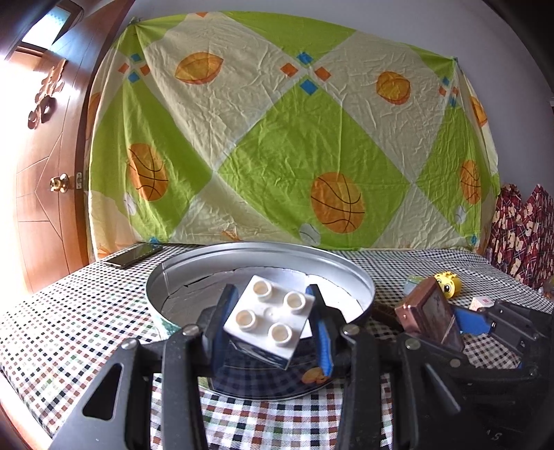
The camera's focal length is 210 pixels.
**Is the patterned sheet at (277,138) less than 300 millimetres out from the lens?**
No

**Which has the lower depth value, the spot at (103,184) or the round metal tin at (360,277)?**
The round metal tin at (360,277)

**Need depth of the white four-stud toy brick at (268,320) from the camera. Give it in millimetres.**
83 millimetres

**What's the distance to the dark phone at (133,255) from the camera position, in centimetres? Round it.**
43 centimetres

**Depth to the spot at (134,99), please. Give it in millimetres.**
425 millimetres

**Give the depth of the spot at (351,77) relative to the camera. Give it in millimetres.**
432 millimetres

